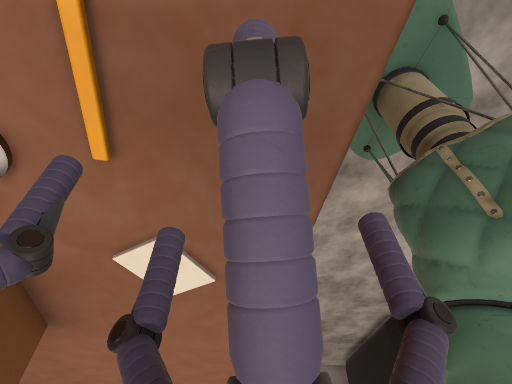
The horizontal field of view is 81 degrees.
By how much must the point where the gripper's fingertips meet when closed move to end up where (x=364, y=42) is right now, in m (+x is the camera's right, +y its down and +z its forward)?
(0.081, -0.114, 0.106)

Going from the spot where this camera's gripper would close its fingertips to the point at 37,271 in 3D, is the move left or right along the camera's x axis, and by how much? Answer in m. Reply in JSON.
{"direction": "left", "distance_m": 0.087}

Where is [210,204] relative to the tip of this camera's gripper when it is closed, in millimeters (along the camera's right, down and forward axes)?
(-58, 19, 223)

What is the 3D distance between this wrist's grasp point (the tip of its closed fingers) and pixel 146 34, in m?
0.177

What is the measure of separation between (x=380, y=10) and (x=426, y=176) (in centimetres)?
38.4

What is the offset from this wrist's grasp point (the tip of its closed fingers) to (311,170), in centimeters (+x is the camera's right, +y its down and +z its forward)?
(5.5, -1.9, 19.1)

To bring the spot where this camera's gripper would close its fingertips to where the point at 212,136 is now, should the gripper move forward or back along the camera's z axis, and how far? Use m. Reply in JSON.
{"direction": "forward", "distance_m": 0.161}

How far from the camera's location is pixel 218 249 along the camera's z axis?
1.358ft

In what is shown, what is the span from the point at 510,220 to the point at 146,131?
481mm

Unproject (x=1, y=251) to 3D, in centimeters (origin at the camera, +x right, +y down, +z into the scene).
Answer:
(-8.7, 2.0, 10.3)

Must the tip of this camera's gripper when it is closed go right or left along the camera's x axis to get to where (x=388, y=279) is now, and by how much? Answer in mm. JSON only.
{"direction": "right", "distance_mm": 48}

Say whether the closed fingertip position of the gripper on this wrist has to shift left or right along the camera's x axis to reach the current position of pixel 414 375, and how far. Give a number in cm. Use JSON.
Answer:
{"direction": "right", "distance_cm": 4.2}

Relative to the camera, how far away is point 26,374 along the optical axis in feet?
2.396

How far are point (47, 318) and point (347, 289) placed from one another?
201.4 cm

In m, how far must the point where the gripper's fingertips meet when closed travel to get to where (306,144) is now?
0.180

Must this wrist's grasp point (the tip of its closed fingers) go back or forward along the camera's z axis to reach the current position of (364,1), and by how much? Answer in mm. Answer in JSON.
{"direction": "forward", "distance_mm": 87}

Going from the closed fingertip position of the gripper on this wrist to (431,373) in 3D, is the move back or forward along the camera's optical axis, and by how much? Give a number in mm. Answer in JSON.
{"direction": "back", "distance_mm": 43}

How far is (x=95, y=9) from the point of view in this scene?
0.220 m

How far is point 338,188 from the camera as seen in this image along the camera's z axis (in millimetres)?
1526

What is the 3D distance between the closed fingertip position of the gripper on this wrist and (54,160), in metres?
0.099
